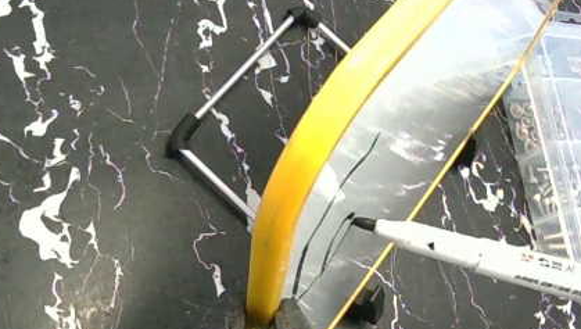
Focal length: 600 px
Question: I need the depth offset of the spot at 235,10 relative to the spot at 155,222, please. (Unit: millimeters) Digits only.
Answer: 76

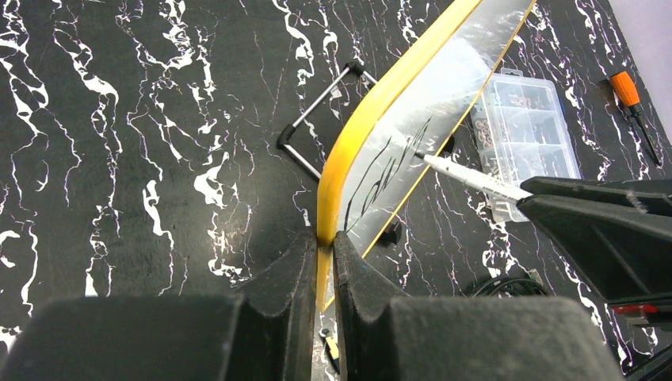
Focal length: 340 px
Question: I need the depth offset of the spot at 181,272 relative to the spot at 483,181, please. (Unit: millimeters) Digits only.
Answer: 101

